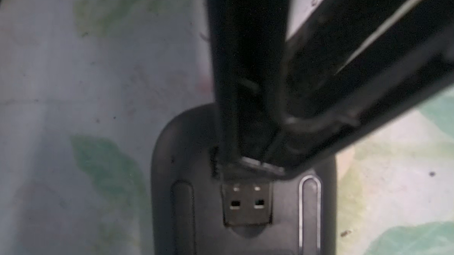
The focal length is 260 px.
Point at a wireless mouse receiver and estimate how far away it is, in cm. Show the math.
Pixel: (247, 203)
Edge pixels: (226, 205), (272, 204)
Span in the image = √((272 - 226)² + (205 - 204)²) = 46 px
Actual span ≈ 1.2 cm
Depth = focal length · actual span / span in the image = 260 · 1.2 / 46 = 6.8 cm
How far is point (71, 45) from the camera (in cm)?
8.9
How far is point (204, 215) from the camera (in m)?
0.069
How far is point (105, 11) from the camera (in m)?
0.088
